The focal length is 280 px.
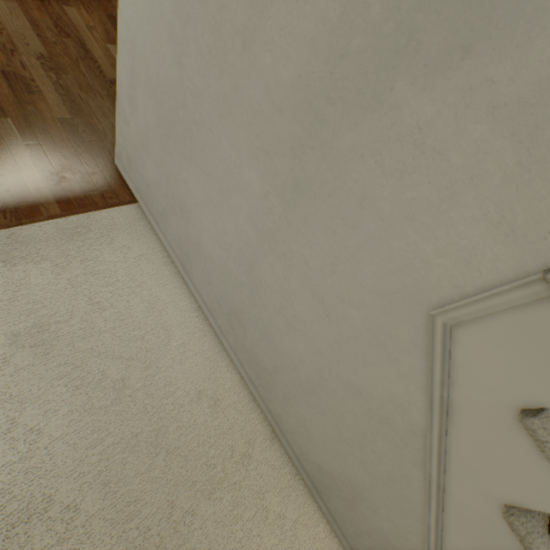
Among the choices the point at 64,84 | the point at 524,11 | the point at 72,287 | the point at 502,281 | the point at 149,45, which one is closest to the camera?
the point at 524,11

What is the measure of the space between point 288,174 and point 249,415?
49.6 inches

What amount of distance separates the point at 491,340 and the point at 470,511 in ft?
1.87

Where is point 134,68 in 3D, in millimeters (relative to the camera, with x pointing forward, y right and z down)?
(1173, -599, -881)

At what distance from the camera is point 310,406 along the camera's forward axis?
116cm

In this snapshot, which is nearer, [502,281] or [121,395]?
[502,281]

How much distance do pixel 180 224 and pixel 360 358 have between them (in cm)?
107

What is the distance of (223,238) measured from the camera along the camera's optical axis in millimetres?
1161

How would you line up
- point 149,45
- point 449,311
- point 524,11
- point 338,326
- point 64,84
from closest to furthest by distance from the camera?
point 524,11 < point 449,311 < point 338,326 < point 149,45 < point 64,84

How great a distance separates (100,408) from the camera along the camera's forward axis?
1197 mm

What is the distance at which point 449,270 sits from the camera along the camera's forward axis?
1.90 ft

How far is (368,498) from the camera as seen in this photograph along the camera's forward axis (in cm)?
110

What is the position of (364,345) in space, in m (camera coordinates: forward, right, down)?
(0.82, 0.27, 0.21)

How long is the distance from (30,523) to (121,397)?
0.46 metres

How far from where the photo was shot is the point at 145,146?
1364 mm

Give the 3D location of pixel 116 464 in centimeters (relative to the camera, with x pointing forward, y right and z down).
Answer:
(115, -66, 79)

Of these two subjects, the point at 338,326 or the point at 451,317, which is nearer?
the point at 451,317

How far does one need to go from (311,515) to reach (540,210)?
5.47 feet

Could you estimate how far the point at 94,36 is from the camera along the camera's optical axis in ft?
6.98

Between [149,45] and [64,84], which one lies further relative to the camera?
[64,84]

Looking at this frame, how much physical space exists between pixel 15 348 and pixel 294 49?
1495 millimetres

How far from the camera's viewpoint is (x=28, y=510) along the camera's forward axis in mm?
984

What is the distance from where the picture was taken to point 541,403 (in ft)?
1.80
